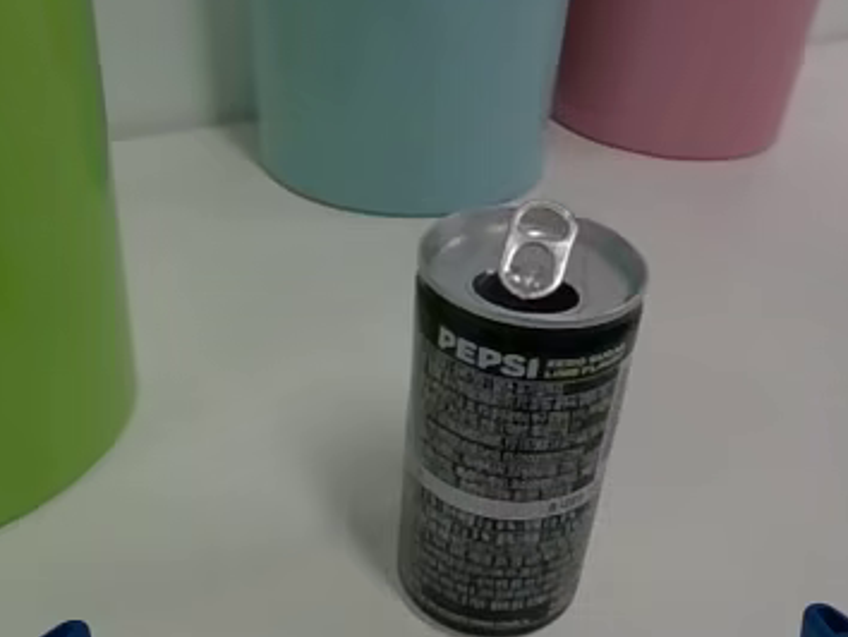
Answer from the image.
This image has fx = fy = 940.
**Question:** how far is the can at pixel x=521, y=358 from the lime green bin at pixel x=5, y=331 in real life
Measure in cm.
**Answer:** 13.6 centimetres

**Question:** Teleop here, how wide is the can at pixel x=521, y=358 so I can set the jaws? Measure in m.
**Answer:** 0.049 metres

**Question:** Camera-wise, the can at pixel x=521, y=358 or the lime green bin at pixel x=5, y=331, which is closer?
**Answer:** the can

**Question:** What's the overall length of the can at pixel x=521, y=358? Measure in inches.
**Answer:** 4.4 inches

